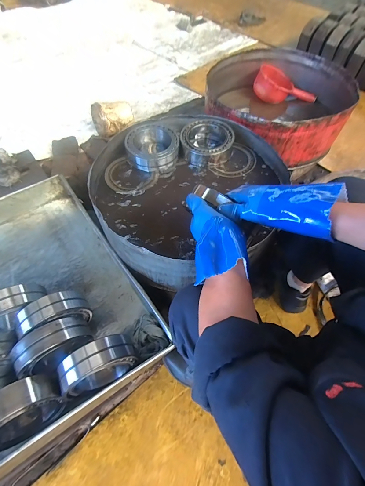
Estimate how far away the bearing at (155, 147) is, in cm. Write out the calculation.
Endpoints: (124, 147), (179, 147)
Physical span: about 17.9 cm
Span in the image = 179 - 124 = 55 px
Focal length: about 250 px
Distance = focal length * physical span / span in the image = 250 * 17.9 / 55 = 81.4 cm
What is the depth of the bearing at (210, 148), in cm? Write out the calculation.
Endpoints: (180, 141), (234, 141)
Physical span: about 17.9 cm
Span in the image = 234 - 180 = 54 px
Distance = focal length * physical span / span in the image = 250 * 17.9 / 54 = 82.9 cm
